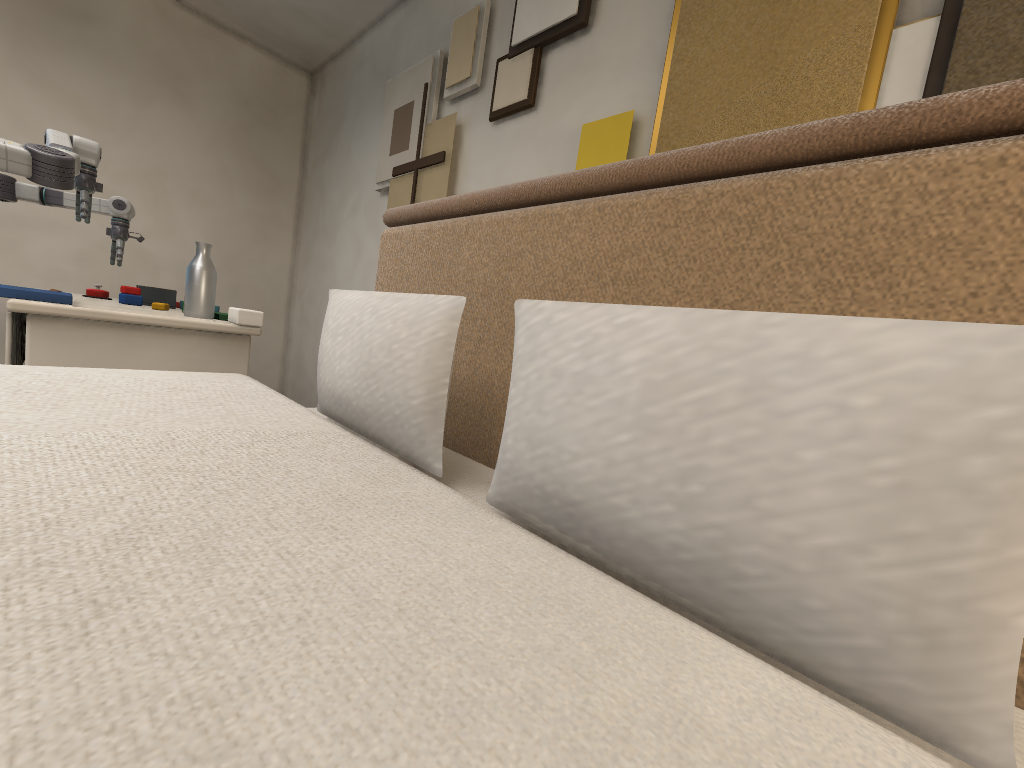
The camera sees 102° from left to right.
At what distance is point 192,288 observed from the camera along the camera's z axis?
5.123ft

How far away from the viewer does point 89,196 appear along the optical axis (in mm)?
1534

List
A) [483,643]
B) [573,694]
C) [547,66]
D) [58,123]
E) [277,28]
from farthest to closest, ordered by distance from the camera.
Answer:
1. [277,28]
2. [58,123]
3. [547,66]
4. [483,643]
5. [573,694]

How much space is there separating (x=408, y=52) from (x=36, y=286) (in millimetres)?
2540

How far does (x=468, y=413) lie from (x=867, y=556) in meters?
0.961

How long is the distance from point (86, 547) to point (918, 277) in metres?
0.975

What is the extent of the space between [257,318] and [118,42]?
243.5 centimetres

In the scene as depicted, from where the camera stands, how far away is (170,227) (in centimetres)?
279.0

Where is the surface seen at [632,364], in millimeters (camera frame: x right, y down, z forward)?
(145, -23, 499)

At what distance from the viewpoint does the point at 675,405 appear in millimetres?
455

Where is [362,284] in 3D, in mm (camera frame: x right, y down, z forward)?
(-934, -622, 2589)

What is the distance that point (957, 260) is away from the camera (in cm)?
55.3

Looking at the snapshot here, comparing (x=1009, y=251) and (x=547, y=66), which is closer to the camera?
(x=1009, y=251)

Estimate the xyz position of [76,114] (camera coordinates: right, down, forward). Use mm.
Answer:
(-2531, -1566, 2408)

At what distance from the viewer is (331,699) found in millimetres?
227

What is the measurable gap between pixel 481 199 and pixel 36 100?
296.1 cm

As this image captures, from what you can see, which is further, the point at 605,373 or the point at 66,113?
the point at 66,113

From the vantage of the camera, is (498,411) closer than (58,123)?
Yes

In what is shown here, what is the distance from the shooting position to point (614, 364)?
51.6cm

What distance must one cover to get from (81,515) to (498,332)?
2.882ft

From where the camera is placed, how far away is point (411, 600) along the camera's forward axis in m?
0.319

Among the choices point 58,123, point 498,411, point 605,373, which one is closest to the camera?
point 605,373

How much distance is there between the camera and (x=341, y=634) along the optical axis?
0.275m
